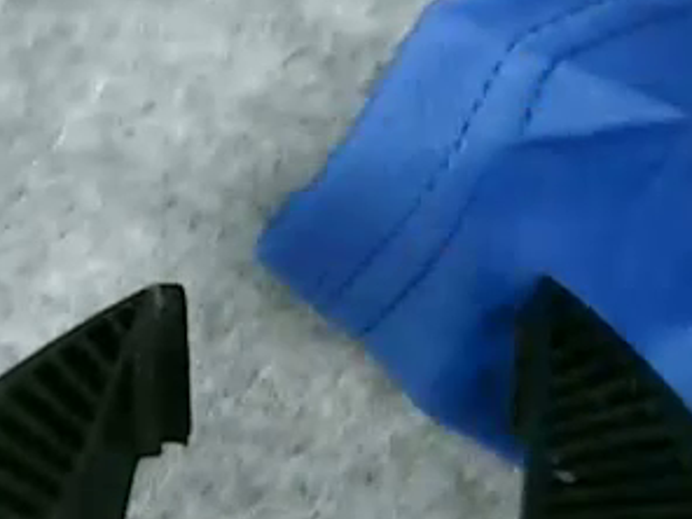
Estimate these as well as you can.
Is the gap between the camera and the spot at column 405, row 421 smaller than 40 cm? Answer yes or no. Yes.
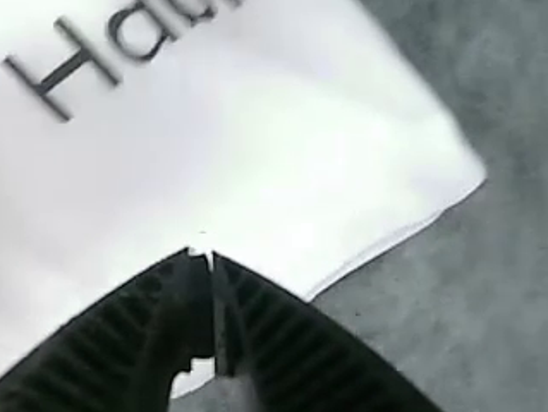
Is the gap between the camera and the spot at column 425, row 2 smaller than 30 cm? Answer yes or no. Yes.
